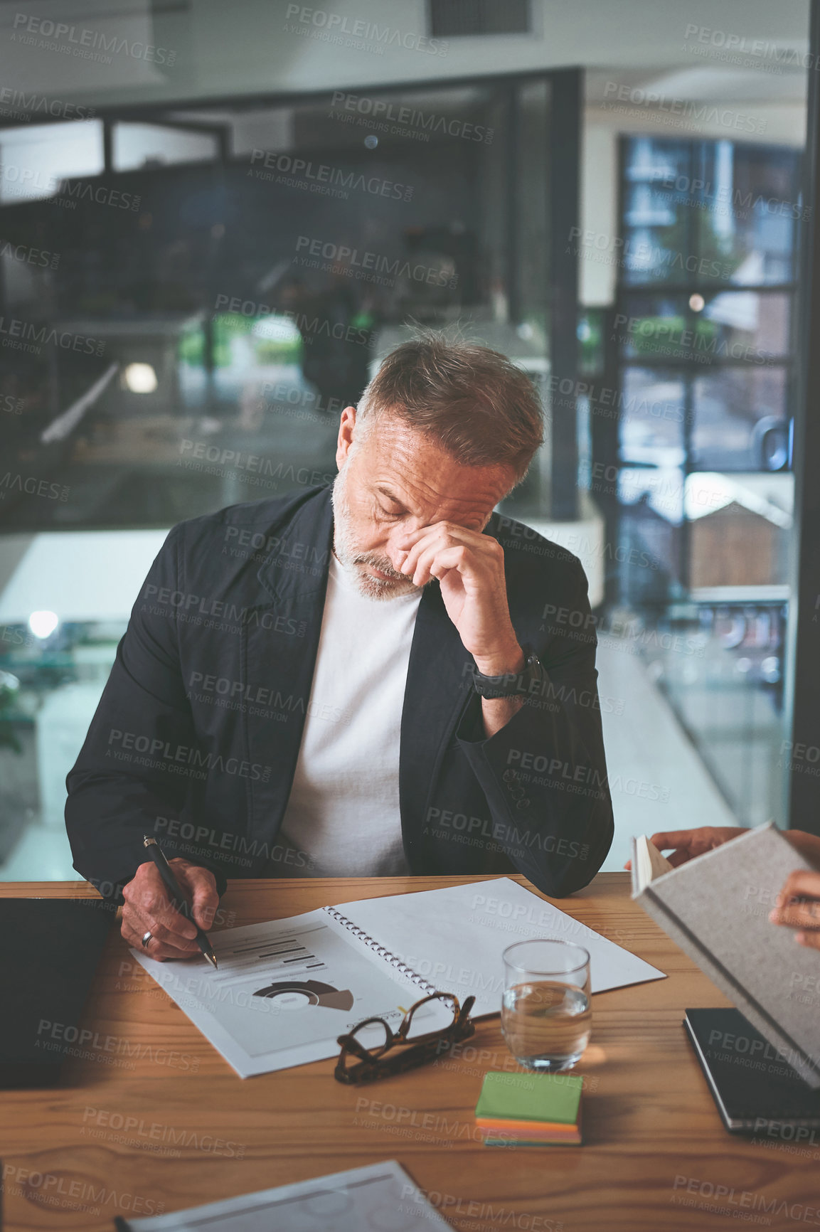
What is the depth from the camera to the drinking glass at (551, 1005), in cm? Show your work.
Edges: (545, 939), (545, 1071)
Real span across the view ≈ 11.1 cm
Apparent span = 1071 - 939 = 132 px
Focal length ≈ 1030 px
Distance = focal length · real span / apparent span = 1030 · 11.1 / 132 = 86.6 cm
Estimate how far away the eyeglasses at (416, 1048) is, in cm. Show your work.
Edges: (334, 1071), (470, 1018)
Real span across the view ≈ 12.6 cm
Apparent span = √((470 - 334)² + (1071 - 1018)²) = 146 px
Distance = focal length · real span / apparent span = 1030 · 12.6 / 146 = 88.9 cm
